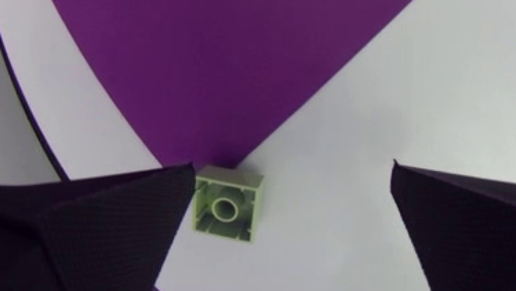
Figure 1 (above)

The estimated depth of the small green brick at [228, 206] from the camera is 162 millimetres.
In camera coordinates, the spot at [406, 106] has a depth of 146 millimetres.
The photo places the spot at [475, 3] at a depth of 126 millimetres.
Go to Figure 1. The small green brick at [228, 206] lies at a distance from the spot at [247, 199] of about 11 millimetres.
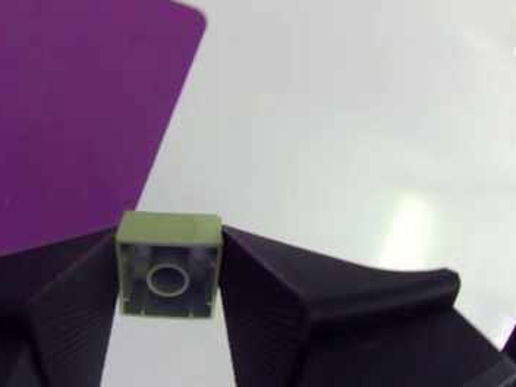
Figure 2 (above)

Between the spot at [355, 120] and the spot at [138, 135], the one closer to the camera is the spot at [138, 135].
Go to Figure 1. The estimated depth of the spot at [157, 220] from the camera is 88 millimetres.
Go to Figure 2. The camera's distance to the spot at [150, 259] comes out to 96 millimetres.
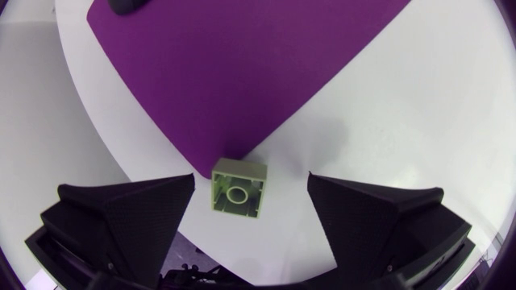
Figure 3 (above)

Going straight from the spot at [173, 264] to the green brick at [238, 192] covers 1956 millimetres.
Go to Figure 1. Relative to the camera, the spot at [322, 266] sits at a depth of 174 millimetres.
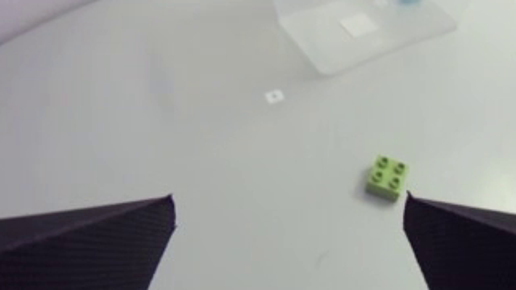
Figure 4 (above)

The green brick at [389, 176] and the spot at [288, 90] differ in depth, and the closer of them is the green brick at [389, 176].
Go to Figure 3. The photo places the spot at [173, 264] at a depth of 1358 millimetres.
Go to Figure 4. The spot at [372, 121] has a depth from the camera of 368 millimetres.
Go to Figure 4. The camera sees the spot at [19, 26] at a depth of 585 millimetres.
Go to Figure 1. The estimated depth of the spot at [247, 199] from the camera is 163 millimetres.
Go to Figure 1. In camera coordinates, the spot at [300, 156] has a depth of 163 millimetres.
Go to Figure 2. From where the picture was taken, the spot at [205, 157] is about 193 millimetres away.
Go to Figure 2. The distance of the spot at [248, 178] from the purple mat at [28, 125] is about 137 millimetres.
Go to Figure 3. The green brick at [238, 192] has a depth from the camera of 115 millimetres.
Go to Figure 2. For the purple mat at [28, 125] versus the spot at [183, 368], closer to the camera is the purple mat at [28, 125].
